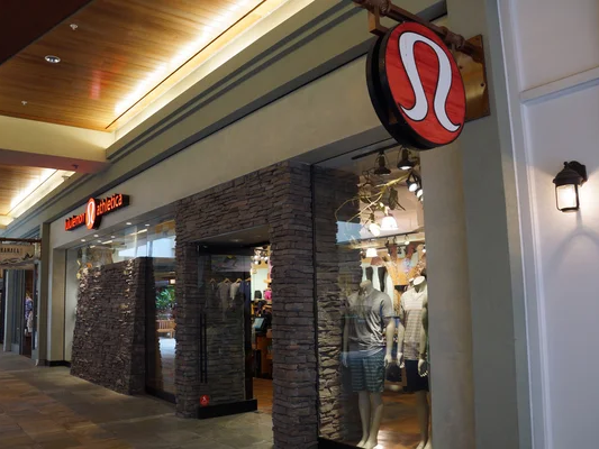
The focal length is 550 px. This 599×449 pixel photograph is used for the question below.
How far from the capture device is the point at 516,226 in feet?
12.0

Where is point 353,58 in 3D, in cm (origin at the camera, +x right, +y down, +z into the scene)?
(49, -150, 498)

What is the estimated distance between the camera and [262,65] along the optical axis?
5.86m

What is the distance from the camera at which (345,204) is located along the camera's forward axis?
568 cm

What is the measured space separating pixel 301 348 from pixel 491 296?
2.39m

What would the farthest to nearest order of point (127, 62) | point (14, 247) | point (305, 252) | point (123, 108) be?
point (14, 247) > point (123, 108) > point (127, 62) > point (305, 252)

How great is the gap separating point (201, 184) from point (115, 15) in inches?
92.4

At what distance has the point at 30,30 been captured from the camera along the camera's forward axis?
4.27 meters

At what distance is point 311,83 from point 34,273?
13.4m

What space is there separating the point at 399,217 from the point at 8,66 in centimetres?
540

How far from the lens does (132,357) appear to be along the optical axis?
30.3ft

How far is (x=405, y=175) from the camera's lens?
16.4ft

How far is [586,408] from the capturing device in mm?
3346

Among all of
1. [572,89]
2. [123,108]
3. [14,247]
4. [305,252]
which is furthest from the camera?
[14,247]

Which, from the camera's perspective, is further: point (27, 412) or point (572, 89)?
point (27, 412)

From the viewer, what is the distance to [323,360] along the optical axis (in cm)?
561

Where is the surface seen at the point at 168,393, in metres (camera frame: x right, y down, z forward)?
(-2.09, 2.68, 8.68)

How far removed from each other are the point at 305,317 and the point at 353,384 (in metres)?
0.81

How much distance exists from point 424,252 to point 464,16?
1867 mm

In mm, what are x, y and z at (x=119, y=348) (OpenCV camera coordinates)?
(-3206, 2214, 9744)

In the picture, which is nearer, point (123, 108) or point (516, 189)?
point (516, 189)

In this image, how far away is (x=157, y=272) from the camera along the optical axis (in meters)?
9.23

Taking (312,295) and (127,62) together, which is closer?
(312,295)
